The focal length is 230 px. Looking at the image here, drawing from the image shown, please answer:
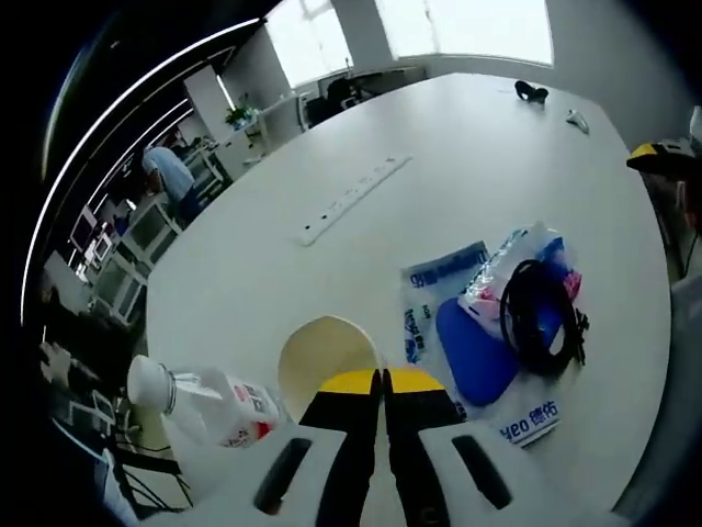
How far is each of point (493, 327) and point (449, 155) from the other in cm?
37.1

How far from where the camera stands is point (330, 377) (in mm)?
122

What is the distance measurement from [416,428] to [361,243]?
28.2 cm

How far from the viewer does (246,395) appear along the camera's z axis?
0.130m

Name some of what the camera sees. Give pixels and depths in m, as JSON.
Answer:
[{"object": "large white rounded table", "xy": [462, 143], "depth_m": 0.440}, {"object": "long white power strip", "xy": [354, 199], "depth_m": 0.398}, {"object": "paper cup", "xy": [326, 358], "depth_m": 0.125}]

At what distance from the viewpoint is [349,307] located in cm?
26.9

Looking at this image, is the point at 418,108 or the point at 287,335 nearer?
the point at 287,335

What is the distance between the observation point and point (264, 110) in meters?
1.198

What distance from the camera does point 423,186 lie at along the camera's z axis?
0.371 m

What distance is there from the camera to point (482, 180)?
0.346 meters

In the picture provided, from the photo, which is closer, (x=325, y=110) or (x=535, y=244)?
(x=535, y=244)

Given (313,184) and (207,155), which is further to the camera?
(207,155)

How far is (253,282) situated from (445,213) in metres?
0.317

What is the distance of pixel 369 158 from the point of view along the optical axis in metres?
0.485

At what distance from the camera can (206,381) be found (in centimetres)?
11.2

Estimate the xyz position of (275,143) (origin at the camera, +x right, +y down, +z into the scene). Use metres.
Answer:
(-0.703, -0.916, 1.387)

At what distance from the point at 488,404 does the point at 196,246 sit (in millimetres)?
704

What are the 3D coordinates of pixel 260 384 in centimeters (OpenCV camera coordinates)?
(-13.7, 13.9, 23.3)
